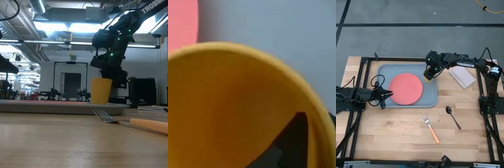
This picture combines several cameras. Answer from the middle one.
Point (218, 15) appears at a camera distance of 18 cm.
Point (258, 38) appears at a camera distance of 17 cm.
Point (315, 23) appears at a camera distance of 16 cm.
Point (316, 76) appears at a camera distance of 16 cm.
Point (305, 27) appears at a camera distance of 16 cm.
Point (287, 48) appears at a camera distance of 17 cm.
